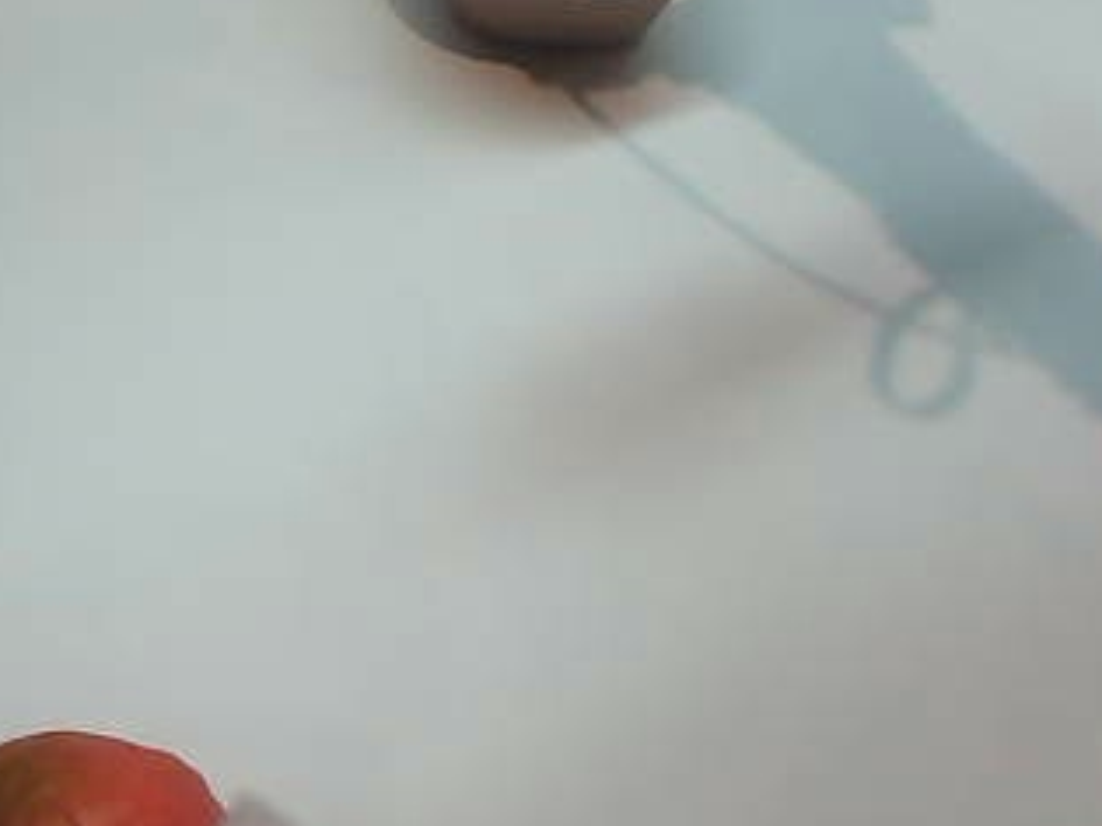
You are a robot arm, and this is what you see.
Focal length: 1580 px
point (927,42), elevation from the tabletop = 0.0 cm
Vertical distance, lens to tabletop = 38.7 cm
